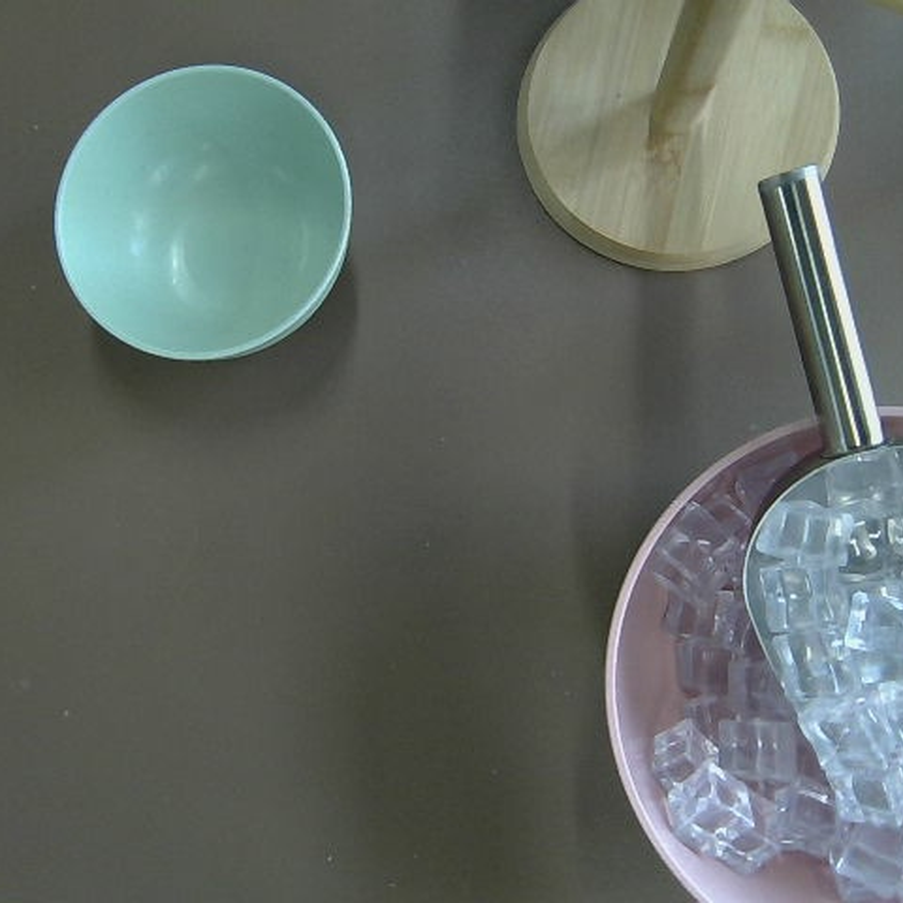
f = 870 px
What's the actual width across the green bowl at pixel <202, 207>? Tell me briefly.

Somewhere near 134 millimeters.

what is distance of the green bowl at pixel <202, 207> to the camera
Tell me briefly.

Looks like 429 millimeters.

